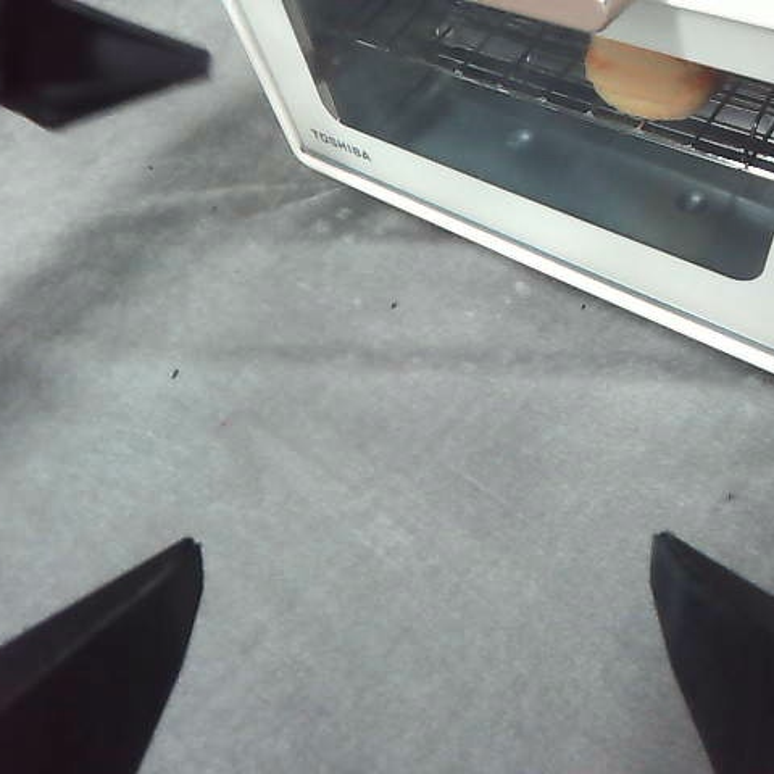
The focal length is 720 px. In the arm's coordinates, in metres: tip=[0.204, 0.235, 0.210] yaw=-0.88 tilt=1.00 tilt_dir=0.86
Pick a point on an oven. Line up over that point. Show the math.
Oven: at (752, 213)
Where the gripper would land: (550, 741)
Gap right in the image ≈ 0.121 m
Gap up in the image ≈ 0.227 m
Image right, in the arm's axes = (cos(yaw), sin(yaw)) = (cos(-0.88), sin(-0.88)) = (0.637, -0.771)
Image up, in the arm's axes = (-sin(yaw), cos(yaw)) = (0.771, 0.637)
Move = gap right · image right + gap up · image up = 0.121 · (0.637, -0.771) + 0.227 · (0.771, 0.637) = (0.252, 0.051) m
New position = tip + move = (0.204, 0.235) + (0.252, 0.051) = (0.456, 0.286) m
Length of the move = √(0.252² + 0.051²) = 0.257 m
Lined up to begin with (within 0.02 m)? 0.257 ≥ 0.02, so no
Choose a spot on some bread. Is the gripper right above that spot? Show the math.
Bread: at (658, 87)
Where the gripper would land: (550, 741)
Gap right in the image ≈ 0.073 m
Gap up in the image ≈ 0.204 m
Image right, in the arm's axes = (cos(yaw), sin(yaw)) = (cos(-0.88), sin(-0.88)) = (0.637, -0.771)
Image up, in the arm's axes = (-sin(yaw), cos(yaw)) = (0.771, 0.637)
Move = gap right · image right + gap up · image up = 0.073 · (0.637, -0.771) + 0.204 · (0.771, 0.637) = (0.204, 0.074) m
New position = tip + move = (0.204, 0.235) + (0.204, 0.074) = (0.408, 0.309) m
Length of the move = √(0.204² + 0.074²) = 0.217 m
Lined up (within 0.02 m)? 0.217 ≥ 0.02, so no
